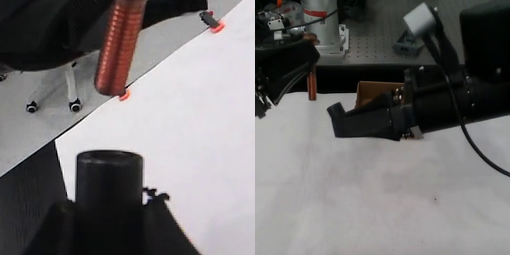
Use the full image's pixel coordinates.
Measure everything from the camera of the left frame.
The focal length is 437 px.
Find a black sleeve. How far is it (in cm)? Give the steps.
Location: (108, 179)
Edges: (74, 223), (142, 225)
Apparent size = √((142 − 74)² + (225 − 223)²) = 68 px
Actual size ≈ 1.6 cm
Distance = focal length × actual size / apparent size = 437 × 1.6 / 68 = 10.3 cm
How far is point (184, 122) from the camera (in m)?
0.538
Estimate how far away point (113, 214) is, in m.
0.103
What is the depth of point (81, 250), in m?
0.102
